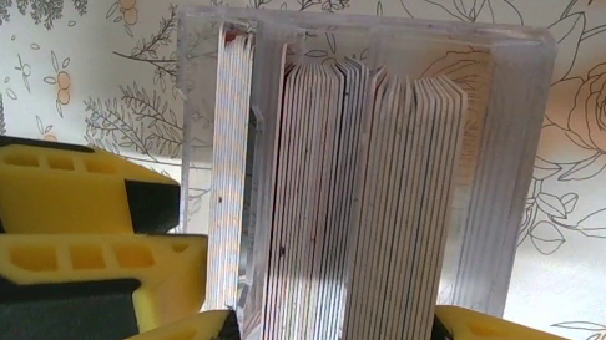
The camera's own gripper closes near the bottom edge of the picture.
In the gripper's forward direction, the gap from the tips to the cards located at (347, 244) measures 0.010 m.
